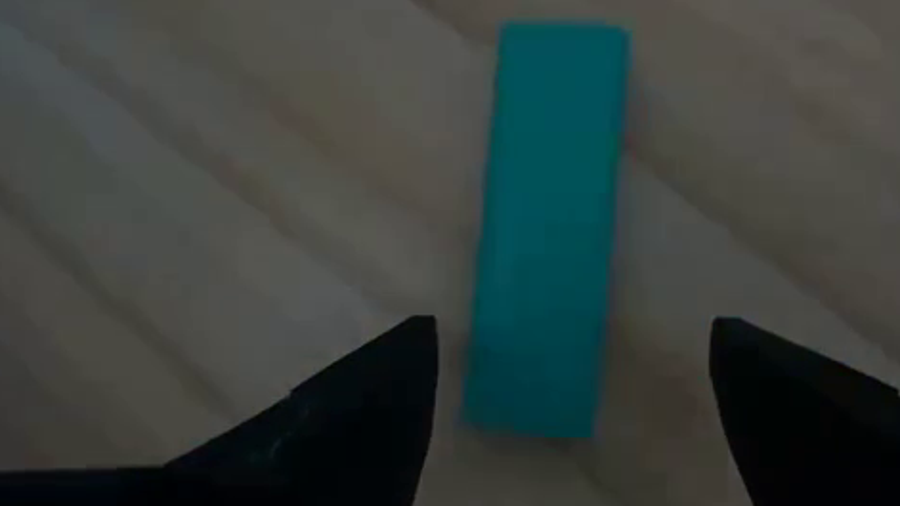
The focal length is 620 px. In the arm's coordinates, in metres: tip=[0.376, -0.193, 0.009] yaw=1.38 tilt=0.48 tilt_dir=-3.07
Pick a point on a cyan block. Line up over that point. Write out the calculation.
Cyan block: at (551, 228)
Going straight down, the gripper lands at: (581, 337)
Offset right in the picture ≈ -0.005 m
Offset up in the picture ≈ 0.020 m
Picture right, in the arm's axes = (cos(yaw), sin(yaw)) = (cos(1.38), sin(1.38)) = (0.190, 0.982)
Picture up, in the arm's axes = (-sin(yaw), cos(yaw)) = (-0.982, 0.190)
Move = offset right × picture right + offset up × picture up = -0.005 × (0.190, 0.982) + 0.020 × (-0.982, 0.190) = (-0.021, -0.001) m
New position = tip + move = (0.376, -0.193) + (-0.021, -0.001) = (0.355, -0.194) m
Distance to move = √((-0.021)² + (-0.001)²) = 0.021 m
Lined up already (within 0.02 m)? 0.021 ≥ 0.02, so no
